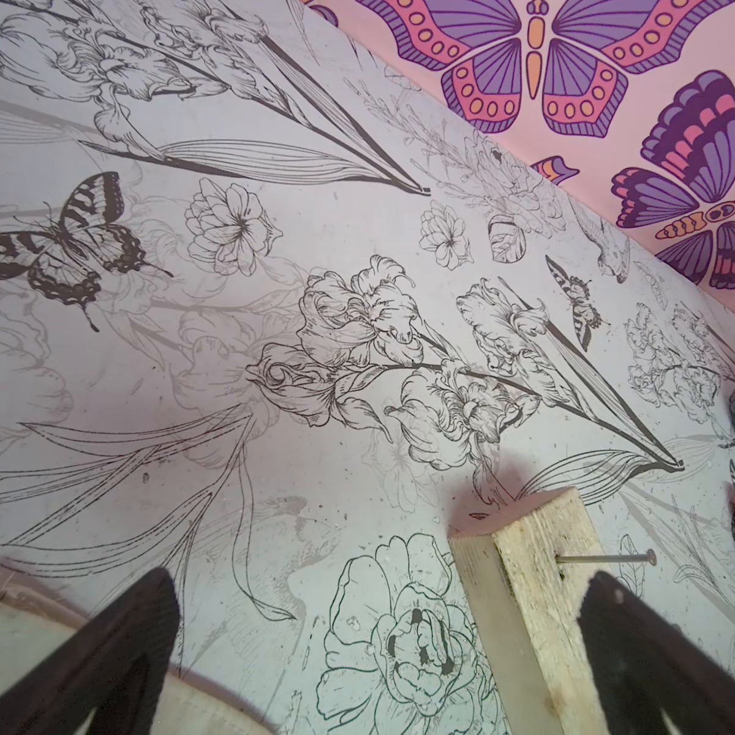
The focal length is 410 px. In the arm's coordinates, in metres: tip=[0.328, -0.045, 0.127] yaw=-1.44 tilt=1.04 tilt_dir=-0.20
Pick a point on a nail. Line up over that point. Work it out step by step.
Nail: pixel (562, 560)
Going straight down, the gripper lands at: (254, 592)
Offset right in the image ≈ 0.158 m
Offset up in the image ≈ 0.013 m
Image right, in the arm's axes = (cos(yaw), sin(yaw)) = (cos(-1.44), sin(-1.44)) = (0.130, -0.991)
Image up, in the arm's axes = (-sin(yaw), cos(yaw)) = (0.991, 0.130)
Move = offset right * image right + offset up * image up = 0.158 * (0.130, -0.991) + 0.013 * (0.991, 0.130) = (0.033, -0.155) m
New position = tip + move = (0.328, -0.045) + (0.033, -0.155) = (0.361, -0.200) m
Length of the move = sqrt(0.033^2 + (-0.155)^2) = 0.158 m
Lined up before the move (within 0.02 m)? 0.158 >= 0.02, so no
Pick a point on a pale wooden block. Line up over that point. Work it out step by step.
Pale wooden block: pixel (525, 593)
Going straight down, the gripper lands at: (254, 592)
Offset right in the image ≈ 0.128 m
Offset up in the image ≈ -0.002 m
Image right, in the arm's axes = (cos(yaw), sin(yaw)) = (cos(-1.44), sin(-1.44)) = (0.130, -0.991)
Image up, in the arm's axes = (-sin(yaw), cos(yaw)) = (0.991, 0.130)
Move = offset right * image right + offset up * image up = 0.128 * (0.130, -0.991) + (-0.002) * (0.991, 0.130) = (0.015, -0.127) m
New position = tip + move = (0.328, -0.045) + (0.015, -0.127) = (0.343, -0.172) m
Length of the move = sqrt(0.015^2 + (-0.127)^2) = 0.128 m
Lined up before the move (within 0.02 m)? 0.128 >= 0.02, so no
